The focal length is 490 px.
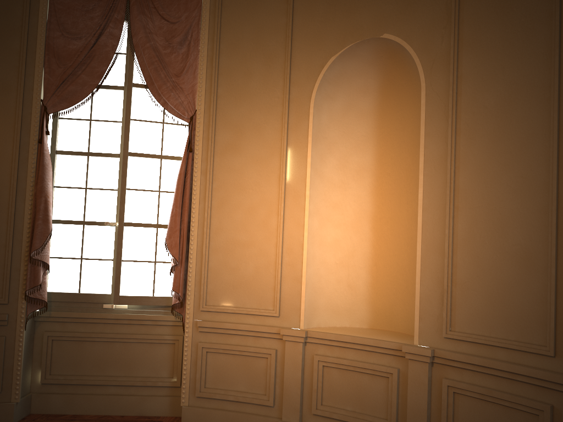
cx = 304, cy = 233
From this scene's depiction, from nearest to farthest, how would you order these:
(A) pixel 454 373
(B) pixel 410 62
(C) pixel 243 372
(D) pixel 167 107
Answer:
(A) pixel 454 373 → (B) pixel 410 62 → (C) pixel 243 372 → (D) pixel 167 107

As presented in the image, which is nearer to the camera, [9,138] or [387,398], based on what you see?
[387,398]

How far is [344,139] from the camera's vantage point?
4.12 m

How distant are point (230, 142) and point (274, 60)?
776 millimetres

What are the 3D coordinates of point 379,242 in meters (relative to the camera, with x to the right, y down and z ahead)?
(0.62, 0.08, 4.05)

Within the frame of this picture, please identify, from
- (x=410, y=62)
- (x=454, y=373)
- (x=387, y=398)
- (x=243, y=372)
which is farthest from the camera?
(x=243, y=372)

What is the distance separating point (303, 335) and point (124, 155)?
222 cm

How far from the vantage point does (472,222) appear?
311cm

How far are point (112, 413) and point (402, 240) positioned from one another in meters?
2.92

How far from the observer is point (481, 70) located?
123 inches

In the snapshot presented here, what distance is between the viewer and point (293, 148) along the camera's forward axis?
13.0 feet

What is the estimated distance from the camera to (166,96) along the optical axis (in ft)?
13.8

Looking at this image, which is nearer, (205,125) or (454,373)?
(454,373)

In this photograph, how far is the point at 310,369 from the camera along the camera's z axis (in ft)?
12.4

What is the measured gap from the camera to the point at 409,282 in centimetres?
380

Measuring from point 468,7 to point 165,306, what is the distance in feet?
11.0

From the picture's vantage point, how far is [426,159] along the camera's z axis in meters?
3.37

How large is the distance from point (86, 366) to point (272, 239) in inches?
80.1

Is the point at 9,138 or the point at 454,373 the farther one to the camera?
the point at 9,138

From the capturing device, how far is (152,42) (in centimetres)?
428

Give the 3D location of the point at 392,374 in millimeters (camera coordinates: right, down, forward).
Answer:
(618, 987, 3412)

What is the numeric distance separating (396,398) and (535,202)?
1.59 metres

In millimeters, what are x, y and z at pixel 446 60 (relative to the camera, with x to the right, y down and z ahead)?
(968, -1181, 3320)
